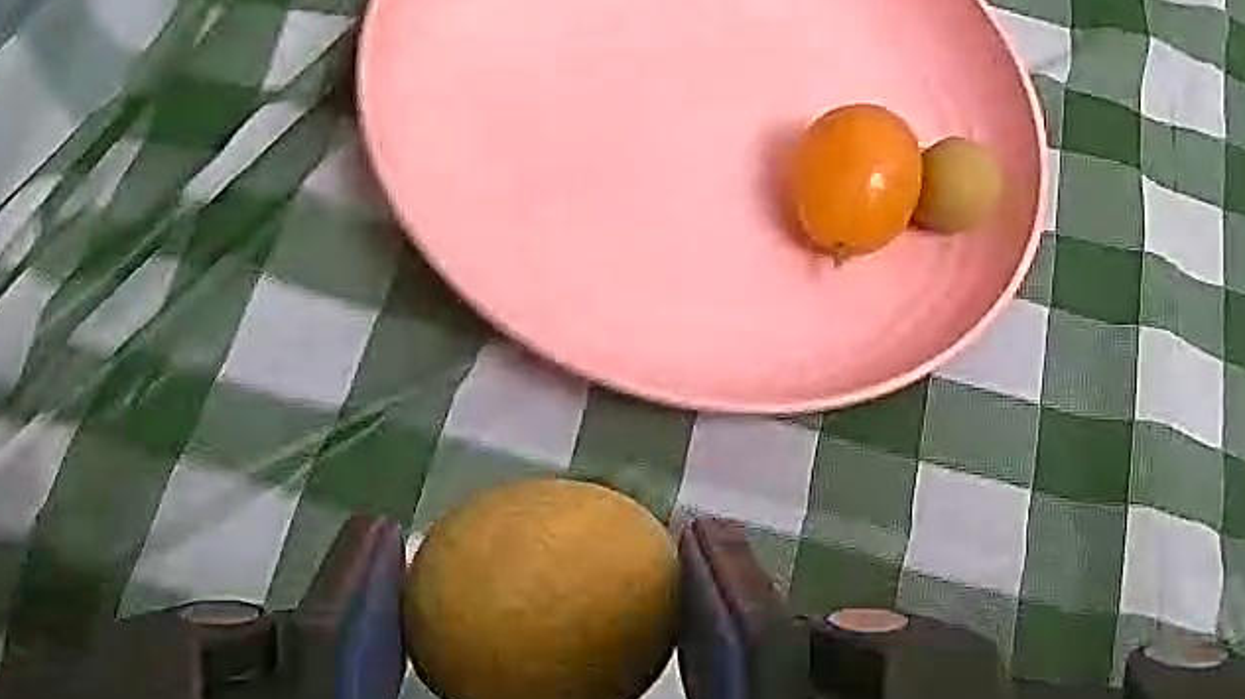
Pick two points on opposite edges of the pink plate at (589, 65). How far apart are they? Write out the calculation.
Actual size: about 20.0 cm
Edge pixels: (362, 15), (1035, 239)
Apparent size = sqrt((1035 - 362)^2 + (239 - 15)^2) = 709 px
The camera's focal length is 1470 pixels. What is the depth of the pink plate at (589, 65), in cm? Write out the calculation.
Distance = focal length * actual size / apparent size = 1470 * 20.0 / 709 = 41.5 cm
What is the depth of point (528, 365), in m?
0.38
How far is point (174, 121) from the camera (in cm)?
39.5
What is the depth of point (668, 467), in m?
0.37
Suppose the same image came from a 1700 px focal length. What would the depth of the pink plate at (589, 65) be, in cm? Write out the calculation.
Distance = focal length * actual size / apparent size = 1700 * 20.0 / 709 = 48.0 cm
